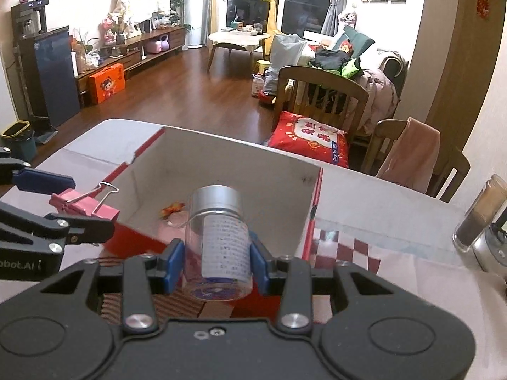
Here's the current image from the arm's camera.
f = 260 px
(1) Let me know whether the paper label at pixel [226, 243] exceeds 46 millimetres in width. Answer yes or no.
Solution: no
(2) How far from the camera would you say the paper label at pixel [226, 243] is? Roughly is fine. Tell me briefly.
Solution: Around 130 millimetres.
